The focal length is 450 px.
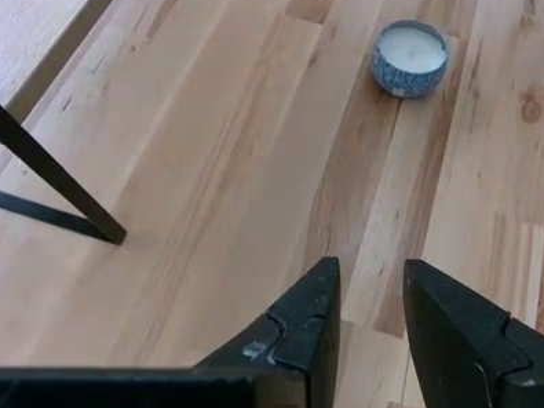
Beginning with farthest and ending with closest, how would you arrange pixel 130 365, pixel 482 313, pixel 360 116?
pixel 360 116
pixel 130 365
pixel 482 313

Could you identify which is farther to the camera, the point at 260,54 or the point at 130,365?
the point at 260,54

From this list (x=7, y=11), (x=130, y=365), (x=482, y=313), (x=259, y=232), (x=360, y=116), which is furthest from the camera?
(x=360, y=116)

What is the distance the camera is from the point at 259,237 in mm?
323

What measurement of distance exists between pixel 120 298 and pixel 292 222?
126 millimetres

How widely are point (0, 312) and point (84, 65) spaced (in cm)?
20.4

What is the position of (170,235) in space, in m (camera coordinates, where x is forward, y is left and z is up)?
(0.327, 0.070, -0.022)

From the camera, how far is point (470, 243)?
1.027 feet

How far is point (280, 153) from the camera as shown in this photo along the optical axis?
0.351 meters

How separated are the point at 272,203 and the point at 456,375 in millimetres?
268

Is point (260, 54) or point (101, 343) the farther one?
point (260, 54)

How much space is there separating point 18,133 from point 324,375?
0.182 meters

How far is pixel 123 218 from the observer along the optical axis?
33.5 cm

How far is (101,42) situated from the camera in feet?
1.326

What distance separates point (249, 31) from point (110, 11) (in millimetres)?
125

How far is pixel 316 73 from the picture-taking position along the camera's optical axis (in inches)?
15.08

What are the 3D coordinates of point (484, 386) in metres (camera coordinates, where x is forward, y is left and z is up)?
(0.059, -0.030, -0.026)

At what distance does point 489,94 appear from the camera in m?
0.368

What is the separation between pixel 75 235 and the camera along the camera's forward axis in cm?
33.0

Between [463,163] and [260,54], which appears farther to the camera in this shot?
[260,54]

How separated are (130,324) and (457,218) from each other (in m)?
0.242

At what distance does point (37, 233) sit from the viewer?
33.2 centimetres

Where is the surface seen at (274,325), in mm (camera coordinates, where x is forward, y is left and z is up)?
(72, -1, -19)
